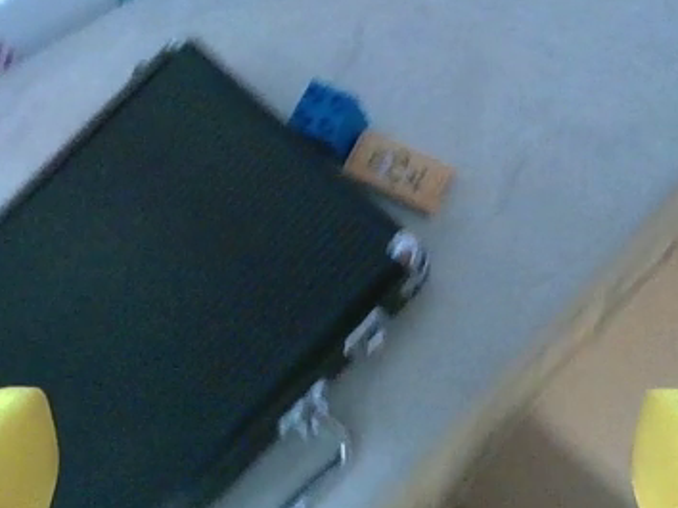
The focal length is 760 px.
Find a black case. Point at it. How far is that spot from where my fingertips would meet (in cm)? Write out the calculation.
Where the fingertips would meet: at (344, 431), depth ≈ 9.3 cm
Black case: at (121, 298), depth ≈ 40.1 cm
Ahead = object depth - fingertip depth = 40.1 - 9.3 = 30.8 cm
Right of the fingertips ≈ -11.6 cm
Down from the fingertips ≈ 4.6 cm
Distance = sqrt(ahead^2 + right^2 + down^2) = sqrt(30.8^2 + (-11.6)^2 + 4.6^2) = 33.2 cm
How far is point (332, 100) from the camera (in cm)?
44.2
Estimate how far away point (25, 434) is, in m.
0.086
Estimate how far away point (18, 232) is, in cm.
43.1
